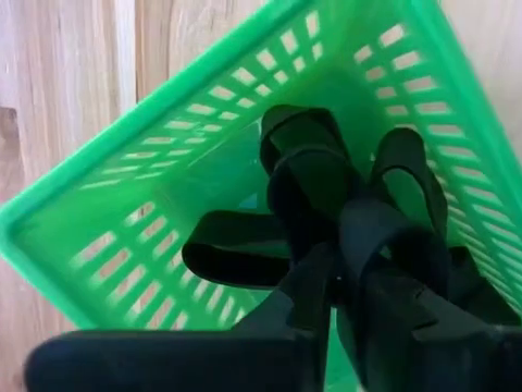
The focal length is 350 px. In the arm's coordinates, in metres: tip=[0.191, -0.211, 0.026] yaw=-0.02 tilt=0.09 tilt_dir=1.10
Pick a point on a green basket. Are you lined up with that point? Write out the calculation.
Green basket: at (90, 218)
Where the gripper would land: (332, 222)
Gap right in the picture ≈ -0.073 m
Gap up in the picture ≈ 0.016 m
Picture right, in the arm's axes = (cos(yaw), sin(yaw)) = (cos(-0.02), sin(-0.02)) = (1.000, -0.020)
Picture up, in the arm's axes = (-sin(yaw), cos(yaw)) = (0.020, 1.000)
Move = gap right * picture right + gap up * picture up = -0.073 * (1.000, -0.020) + 0.016 * (0.020, 1.000) = (-0.073, 0.017) m
New position = tip + move = (0.191, -0.211) + (-0.073, 0.017) = (0.118, -0.194) m
Length of the move = sqrt((-0.073)^2 + 0.017^2) = 0.075 m
Lined up (within 0.02 m)? 0.075 >= 0.02, so no
